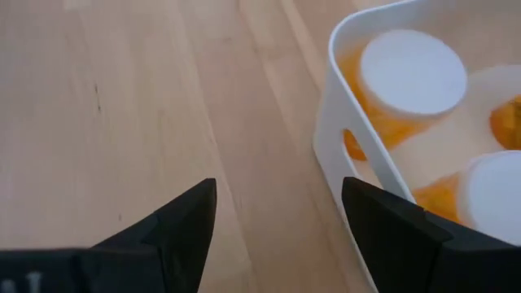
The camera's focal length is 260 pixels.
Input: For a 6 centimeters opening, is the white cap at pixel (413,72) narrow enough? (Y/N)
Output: Y.
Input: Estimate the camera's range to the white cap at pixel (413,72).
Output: Close to 10.5 centimeters.
